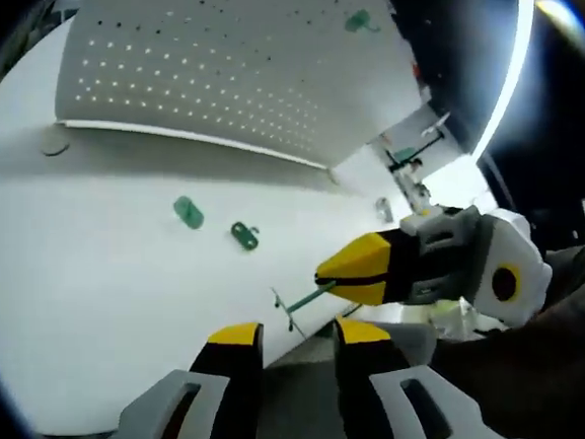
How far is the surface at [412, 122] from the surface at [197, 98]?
5291 millimetres.
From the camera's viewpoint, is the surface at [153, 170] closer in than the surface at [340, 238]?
Yes.
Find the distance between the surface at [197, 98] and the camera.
250 millimetres.
